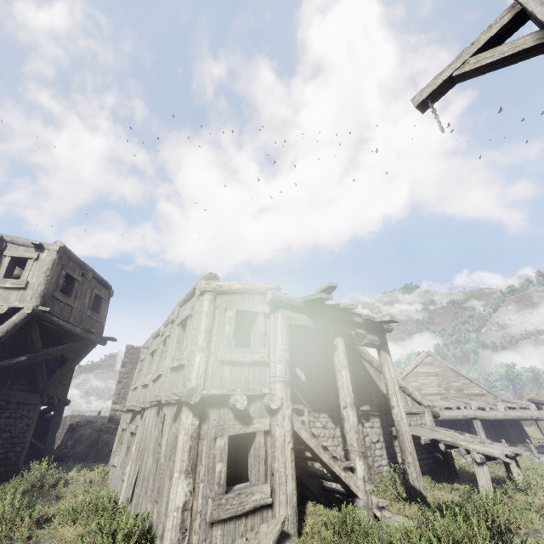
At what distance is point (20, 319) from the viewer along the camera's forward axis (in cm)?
980

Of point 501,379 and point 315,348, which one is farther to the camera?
point 501,379

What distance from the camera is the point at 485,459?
8.51 meters

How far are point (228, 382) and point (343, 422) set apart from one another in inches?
143

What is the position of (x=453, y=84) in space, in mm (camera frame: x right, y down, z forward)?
(2342, -2418, 3510)

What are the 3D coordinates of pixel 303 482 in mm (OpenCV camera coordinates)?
(919, 6230, 8055)

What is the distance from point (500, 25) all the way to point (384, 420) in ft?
39.9

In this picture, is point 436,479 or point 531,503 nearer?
point 531,503

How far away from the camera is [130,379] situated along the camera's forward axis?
77.9ft

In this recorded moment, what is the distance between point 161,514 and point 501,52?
331 inches

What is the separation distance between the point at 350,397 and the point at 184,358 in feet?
15.6

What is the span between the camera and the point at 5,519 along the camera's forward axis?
598 centimetres

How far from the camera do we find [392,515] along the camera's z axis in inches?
272

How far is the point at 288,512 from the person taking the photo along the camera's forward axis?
5523mm

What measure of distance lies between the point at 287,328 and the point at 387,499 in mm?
5877

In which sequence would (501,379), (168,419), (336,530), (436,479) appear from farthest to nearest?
1. (501,379)
2. (436,479)
3. (168,419)
4. (336,530)

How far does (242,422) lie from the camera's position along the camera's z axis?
19.7 feet

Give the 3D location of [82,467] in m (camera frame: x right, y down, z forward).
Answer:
(-8.90, 9.22, 12.80)

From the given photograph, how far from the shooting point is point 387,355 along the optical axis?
31.1 ft

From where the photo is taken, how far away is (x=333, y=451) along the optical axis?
264 inches

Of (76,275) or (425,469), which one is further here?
(76,275)

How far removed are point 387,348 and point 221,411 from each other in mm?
6354

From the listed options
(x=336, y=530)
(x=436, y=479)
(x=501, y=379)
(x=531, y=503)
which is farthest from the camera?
(x=501, y=379)
